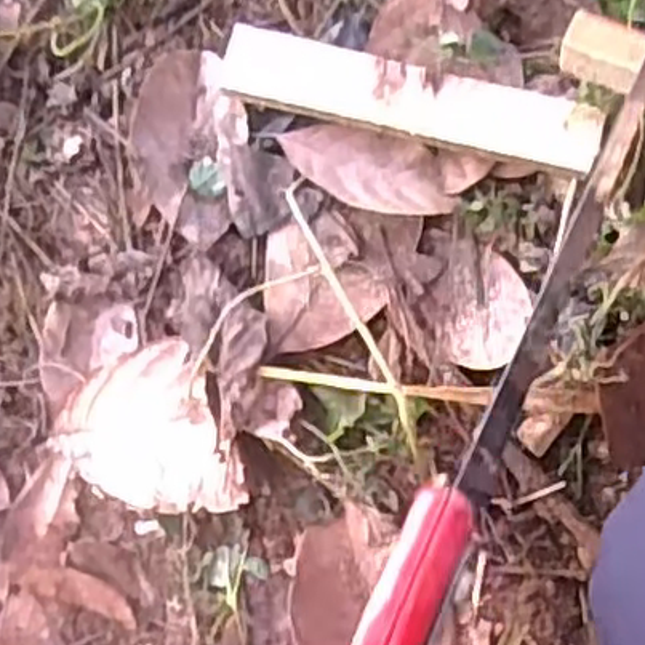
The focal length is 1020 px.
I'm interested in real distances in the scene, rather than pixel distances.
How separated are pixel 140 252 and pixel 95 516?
0.138 meters

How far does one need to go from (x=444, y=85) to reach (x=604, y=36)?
10.2 centimetres

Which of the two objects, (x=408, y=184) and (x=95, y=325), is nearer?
(x=408, y=184)

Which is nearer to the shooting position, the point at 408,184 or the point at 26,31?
the point at 408,184

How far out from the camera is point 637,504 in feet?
0.835

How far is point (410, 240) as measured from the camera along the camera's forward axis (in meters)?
0.491

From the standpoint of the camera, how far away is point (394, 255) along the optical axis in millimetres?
489

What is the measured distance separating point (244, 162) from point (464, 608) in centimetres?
23.8

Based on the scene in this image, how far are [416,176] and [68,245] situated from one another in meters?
0.185

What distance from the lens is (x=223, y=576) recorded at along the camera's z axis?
503 mm

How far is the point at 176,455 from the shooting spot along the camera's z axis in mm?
502

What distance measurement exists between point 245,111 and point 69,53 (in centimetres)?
10.2

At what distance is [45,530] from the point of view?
1.748 feet

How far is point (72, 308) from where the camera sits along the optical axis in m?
0.525

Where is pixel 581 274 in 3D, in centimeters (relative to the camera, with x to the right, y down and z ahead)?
(11.7, -2.2, 45.6)

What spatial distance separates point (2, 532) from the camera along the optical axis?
54.2 cm

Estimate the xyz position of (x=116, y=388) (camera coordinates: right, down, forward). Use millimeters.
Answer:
(-103, 33, 517)

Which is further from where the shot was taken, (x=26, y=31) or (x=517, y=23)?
(x=26, y=31)

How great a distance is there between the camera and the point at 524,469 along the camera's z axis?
18.71 inches

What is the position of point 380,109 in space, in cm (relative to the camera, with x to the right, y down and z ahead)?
(2.7, -10.0, 47.6)

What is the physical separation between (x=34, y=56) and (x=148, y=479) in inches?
8.84
